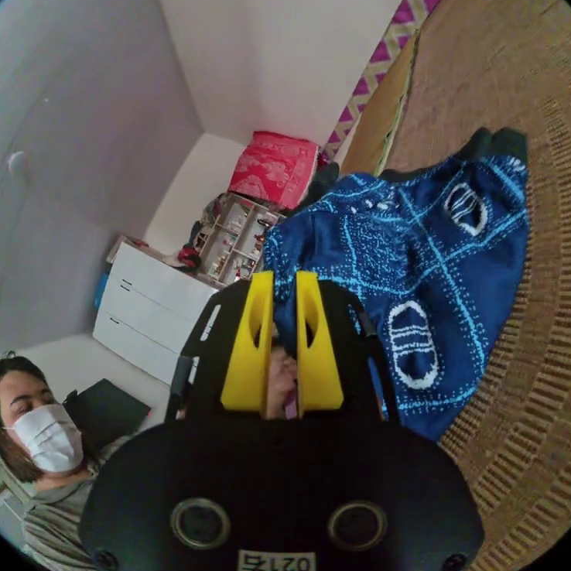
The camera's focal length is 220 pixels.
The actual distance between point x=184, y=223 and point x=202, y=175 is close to 0.8 meters.
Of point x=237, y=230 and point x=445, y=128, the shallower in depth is point x=445, y=128.
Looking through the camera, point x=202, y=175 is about 2.8 meters away.
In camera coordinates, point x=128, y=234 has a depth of 2.4 meters.
